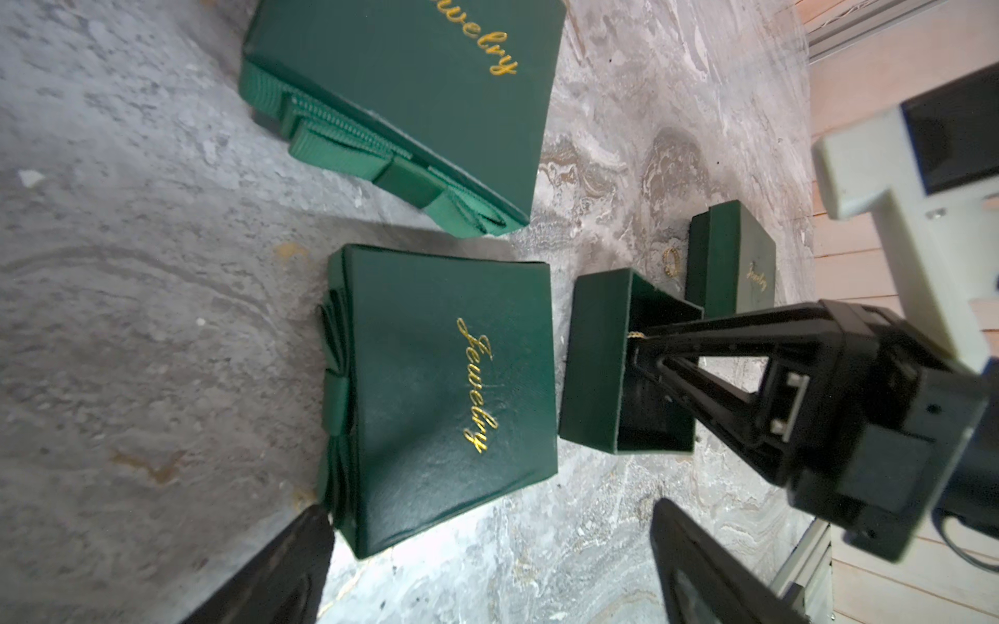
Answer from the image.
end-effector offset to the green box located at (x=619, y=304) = Right 6.1cm, then up 1.8cm, then forward 8.9cm
